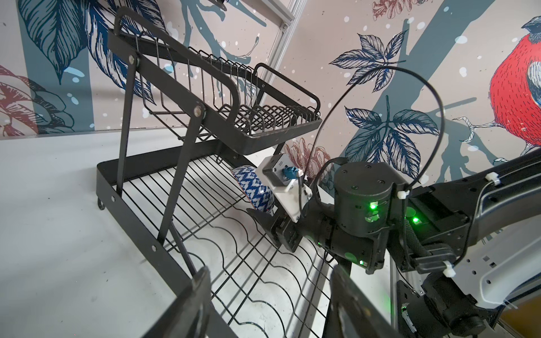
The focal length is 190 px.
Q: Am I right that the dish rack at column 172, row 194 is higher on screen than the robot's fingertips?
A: yes
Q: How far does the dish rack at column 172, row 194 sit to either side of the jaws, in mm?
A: left: 104 millimetres
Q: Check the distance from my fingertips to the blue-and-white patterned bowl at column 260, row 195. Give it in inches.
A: 9.2 inches
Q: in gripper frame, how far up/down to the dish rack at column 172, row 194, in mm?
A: down: 30 millimetres
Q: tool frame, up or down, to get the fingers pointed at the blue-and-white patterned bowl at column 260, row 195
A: down
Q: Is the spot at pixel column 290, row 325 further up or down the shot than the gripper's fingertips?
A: down
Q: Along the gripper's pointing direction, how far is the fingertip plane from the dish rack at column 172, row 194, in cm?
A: 10.7 centimetres
